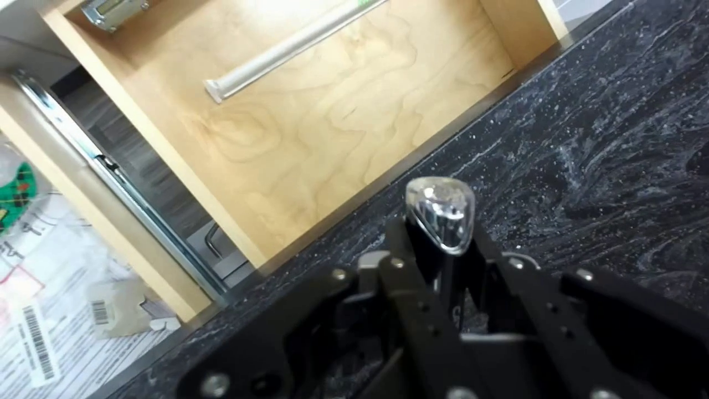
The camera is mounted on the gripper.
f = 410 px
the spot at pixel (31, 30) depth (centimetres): 31.1
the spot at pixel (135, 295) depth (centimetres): 41.1
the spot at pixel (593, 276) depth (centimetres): 11.8
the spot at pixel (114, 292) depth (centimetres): 40.8
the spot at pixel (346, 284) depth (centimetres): 11.4
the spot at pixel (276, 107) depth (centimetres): 42.5
